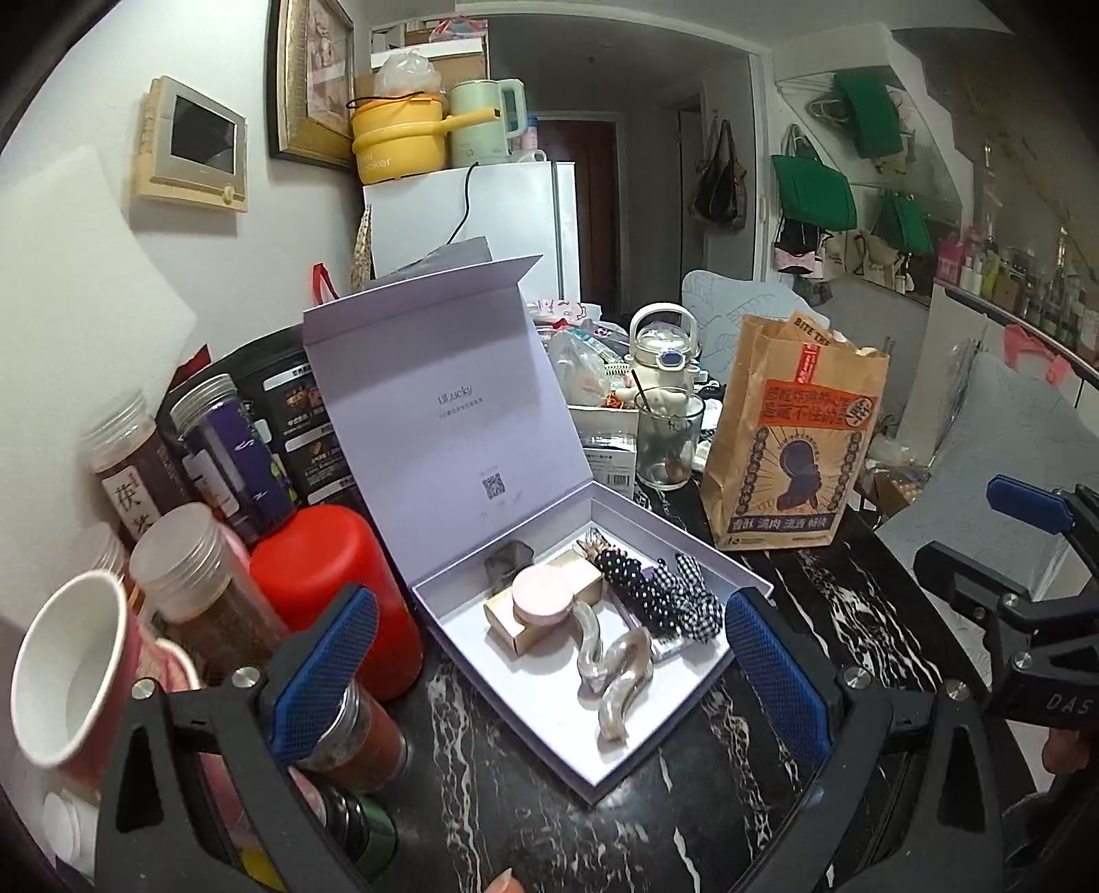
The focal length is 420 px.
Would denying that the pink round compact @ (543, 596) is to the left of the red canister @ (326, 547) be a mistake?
no

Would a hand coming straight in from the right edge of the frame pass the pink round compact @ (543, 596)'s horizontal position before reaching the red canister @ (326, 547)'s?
yes

